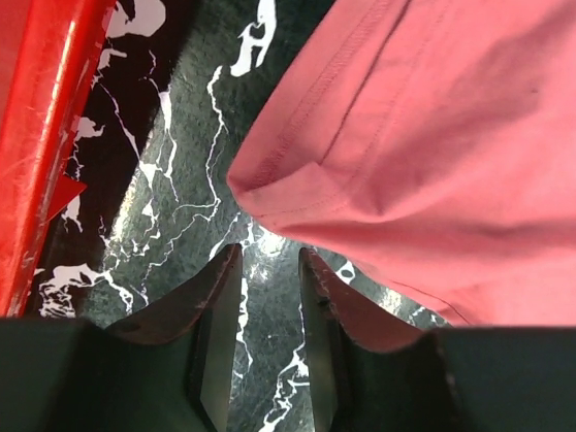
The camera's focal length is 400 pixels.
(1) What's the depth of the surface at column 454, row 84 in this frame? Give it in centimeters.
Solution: 18.5 centimeters
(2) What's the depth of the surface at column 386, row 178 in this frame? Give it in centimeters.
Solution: 18.7 centimeters
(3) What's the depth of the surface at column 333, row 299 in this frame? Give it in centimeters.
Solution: 9.7 centimeters
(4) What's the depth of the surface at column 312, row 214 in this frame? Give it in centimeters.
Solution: 17.8 centimeters
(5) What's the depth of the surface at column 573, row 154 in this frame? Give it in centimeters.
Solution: 19.6 centimeters
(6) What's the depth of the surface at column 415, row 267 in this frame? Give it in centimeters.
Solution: 19.4 centimeters
